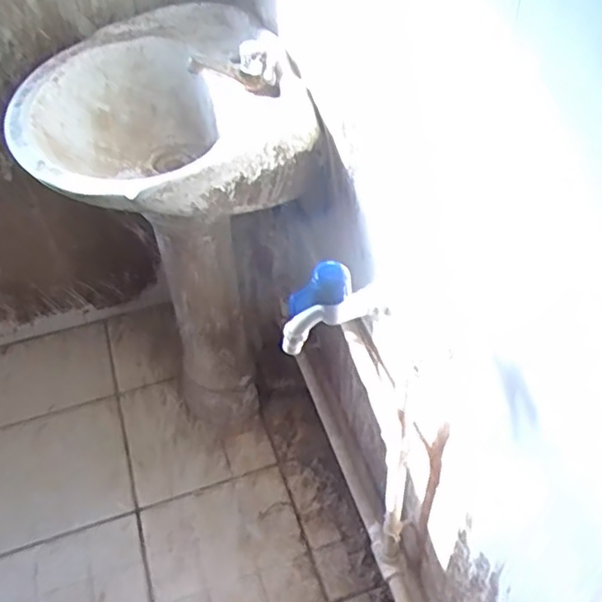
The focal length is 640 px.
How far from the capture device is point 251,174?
2.700 ft

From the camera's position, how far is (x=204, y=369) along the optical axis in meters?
1.342

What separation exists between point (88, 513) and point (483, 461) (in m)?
0.975

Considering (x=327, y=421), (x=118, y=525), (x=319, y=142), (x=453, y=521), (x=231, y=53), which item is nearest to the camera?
(x=453, y=521)

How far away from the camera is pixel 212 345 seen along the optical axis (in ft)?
4.190

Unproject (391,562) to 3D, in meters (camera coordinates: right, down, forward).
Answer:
(0.142, 0.409, 1.004)

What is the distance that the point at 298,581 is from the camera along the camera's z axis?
1230 millimetres

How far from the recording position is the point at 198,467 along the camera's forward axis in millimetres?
1383

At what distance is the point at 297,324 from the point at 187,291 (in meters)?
0.688

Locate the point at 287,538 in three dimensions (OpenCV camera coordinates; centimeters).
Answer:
(-2.6, 47.2, 127.7)

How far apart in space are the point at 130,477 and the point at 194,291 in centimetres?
48.8

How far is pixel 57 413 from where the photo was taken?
1.534m

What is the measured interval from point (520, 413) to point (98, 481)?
3.640 ft

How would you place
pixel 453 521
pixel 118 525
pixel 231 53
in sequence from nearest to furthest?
pixel 453 521
pixel 231 53
pixel 118 525

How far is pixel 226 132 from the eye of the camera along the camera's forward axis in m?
0.940

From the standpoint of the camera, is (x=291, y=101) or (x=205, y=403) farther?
(x=205, y=403)

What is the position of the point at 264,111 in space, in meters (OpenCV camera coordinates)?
(-0.053, -0.275, 0.926)

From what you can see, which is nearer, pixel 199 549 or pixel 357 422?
pixel 357 422

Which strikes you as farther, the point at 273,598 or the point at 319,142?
the point at 273,598

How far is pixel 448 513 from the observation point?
0.779 metres

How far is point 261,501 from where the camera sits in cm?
133.4

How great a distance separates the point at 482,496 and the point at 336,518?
0.692m

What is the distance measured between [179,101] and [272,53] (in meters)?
0.260
